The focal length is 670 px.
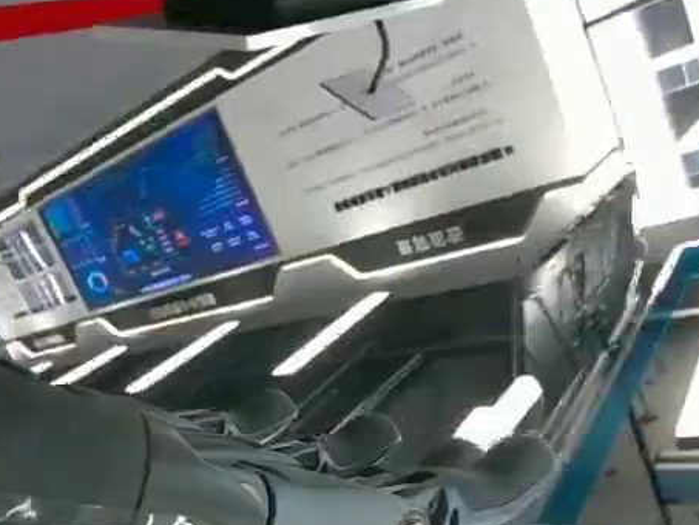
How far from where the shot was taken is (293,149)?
548.8cm

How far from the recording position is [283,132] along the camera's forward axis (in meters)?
5.460

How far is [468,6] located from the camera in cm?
488.3

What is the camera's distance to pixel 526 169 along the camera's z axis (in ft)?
16.772

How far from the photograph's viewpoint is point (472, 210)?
17.460 ft

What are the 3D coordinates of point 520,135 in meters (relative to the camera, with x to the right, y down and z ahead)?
(1.286, -0.953, 5.047)

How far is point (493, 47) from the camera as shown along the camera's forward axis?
16.120ft

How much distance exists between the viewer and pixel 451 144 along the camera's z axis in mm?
5201

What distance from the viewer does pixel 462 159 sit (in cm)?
521.0

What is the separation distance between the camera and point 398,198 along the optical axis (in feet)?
17.798
